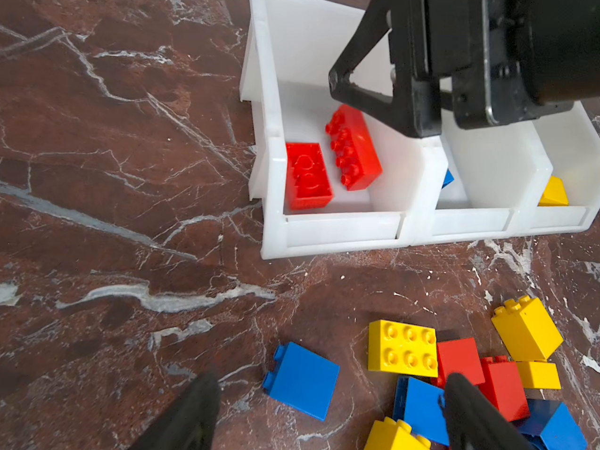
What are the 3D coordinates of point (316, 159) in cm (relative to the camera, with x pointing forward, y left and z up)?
(26.0, -1.5, 5.1)

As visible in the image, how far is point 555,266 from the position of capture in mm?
332

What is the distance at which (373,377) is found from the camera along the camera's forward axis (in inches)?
9.28

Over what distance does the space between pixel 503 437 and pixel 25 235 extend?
0.25m

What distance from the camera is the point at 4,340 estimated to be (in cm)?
18.9

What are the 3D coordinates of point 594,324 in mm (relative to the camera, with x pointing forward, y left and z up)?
(318, -320, -101)

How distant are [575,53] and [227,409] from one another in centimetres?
23.7

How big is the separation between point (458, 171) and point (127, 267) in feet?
1.05

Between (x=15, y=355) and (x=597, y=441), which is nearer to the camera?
(x=15, y=355)

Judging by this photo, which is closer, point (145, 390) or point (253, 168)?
point (145, 390)

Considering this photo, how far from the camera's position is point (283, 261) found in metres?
0.25

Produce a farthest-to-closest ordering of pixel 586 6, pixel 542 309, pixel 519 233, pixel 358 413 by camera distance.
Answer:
pixel 519 233
pixel 542 309
pixel 358 413
pixel 586 6

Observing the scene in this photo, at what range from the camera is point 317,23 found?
25.4 cm

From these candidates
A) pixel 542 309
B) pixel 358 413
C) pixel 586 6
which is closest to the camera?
pixel 586 6

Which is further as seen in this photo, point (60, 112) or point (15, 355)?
point (60, 112)

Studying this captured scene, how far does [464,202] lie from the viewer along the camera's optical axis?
1.056 feet

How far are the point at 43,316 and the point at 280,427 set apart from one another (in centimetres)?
15.1

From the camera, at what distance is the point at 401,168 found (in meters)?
0.24

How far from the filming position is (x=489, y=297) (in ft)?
0.95

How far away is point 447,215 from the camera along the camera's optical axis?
0.825 ft

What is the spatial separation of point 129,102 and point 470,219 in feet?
0.95

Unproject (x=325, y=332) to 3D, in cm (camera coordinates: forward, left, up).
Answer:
(23.8, -2.0, -7.4)

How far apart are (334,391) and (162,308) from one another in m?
0.13
